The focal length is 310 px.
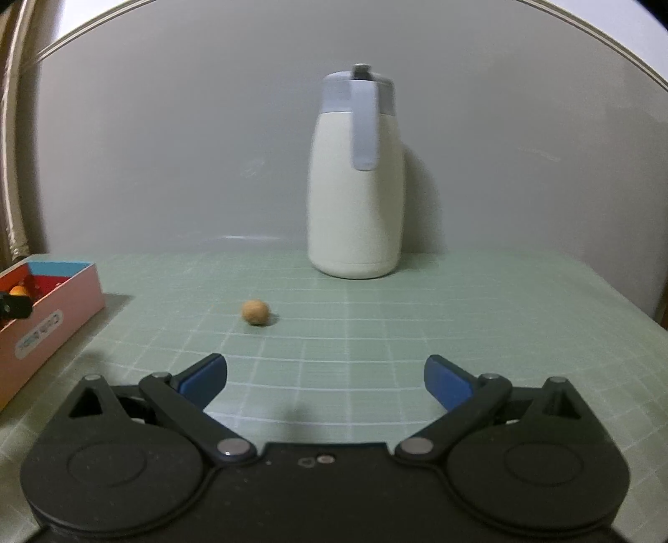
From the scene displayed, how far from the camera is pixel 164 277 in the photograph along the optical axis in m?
0.411

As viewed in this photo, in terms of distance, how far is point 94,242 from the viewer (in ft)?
1.851

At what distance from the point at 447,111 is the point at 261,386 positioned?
0.486 metres

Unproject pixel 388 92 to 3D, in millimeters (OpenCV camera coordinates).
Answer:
(80, -244, 337)

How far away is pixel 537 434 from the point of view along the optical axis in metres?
0.052

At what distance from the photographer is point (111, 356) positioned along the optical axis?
241mm

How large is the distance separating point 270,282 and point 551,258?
0.540 metres

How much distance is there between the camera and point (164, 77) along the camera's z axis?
0.427 meters

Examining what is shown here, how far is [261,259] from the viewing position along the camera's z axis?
1.569 feet

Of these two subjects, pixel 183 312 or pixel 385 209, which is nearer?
pixel 183 312

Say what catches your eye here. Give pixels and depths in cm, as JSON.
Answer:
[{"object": "small tan round fruit", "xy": [255, 311], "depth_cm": 29.5}, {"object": "grey lid", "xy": [337, 94], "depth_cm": 33.2}, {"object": "green gridded mat", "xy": [376, 334], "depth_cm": 29.6}]

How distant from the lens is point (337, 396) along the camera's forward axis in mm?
220

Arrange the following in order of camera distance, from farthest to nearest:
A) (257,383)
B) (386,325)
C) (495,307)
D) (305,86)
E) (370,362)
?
(305,86) > (495,307) > (386,325) > (370,362) > (257,383)

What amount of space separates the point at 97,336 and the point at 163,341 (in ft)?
0.290

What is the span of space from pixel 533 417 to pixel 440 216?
0.488m

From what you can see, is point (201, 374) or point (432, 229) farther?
point (432, 229)

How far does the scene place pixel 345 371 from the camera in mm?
246

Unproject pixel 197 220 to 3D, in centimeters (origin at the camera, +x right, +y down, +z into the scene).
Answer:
(-23.7, -11.8, 53.2)
